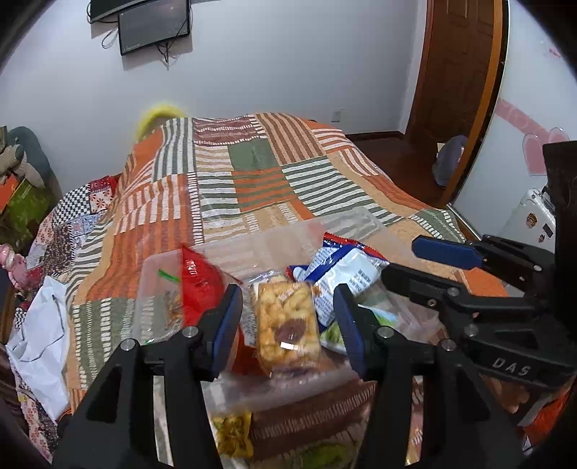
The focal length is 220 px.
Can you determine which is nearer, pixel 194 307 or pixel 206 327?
pixel 206 327

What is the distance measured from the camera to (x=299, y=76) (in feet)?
4.024

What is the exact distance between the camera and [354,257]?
210mm

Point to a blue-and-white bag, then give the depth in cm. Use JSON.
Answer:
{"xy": [345, 273], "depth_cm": 20.4}

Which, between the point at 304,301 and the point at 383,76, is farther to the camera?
the point at 383,76

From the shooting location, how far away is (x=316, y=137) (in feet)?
1.806

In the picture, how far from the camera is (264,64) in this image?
1.078 metres

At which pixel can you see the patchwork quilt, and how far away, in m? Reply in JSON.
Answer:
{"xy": [253, 173], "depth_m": 0.481}

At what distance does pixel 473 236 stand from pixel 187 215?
1.380 meters

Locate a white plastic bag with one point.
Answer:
(39, 345)

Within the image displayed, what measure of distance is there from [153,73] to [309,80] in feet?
3.360

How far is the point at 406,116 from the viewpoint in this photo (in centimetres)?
176.3

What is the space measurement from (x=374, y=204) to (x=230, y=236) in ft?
0.869

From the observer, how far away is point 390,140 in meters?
1.916

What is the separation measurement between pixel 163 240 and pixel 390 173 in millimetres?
1599

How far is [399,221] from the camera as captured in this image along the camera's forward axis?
32.1 cm

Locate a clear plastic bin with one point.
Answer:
(155,264)

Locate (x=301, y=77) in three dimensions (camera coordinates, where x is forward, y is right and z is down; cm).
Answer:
(123.7, 8.2, -105.8)

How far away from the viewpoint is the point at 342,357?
0.593 feet

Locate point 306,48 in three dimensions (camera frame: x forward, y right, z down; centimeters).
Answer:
(107.4, 11.2, -120.7)

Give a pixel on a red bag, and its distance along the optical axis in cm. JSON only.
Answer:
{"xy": [198, 284], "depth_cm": 16.7}

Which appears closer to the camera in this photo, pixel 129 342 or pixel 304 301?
pixel 129 342

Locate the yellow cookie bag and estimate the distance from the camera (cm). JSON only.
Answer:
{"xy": [286, 325], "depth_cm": 15.8}
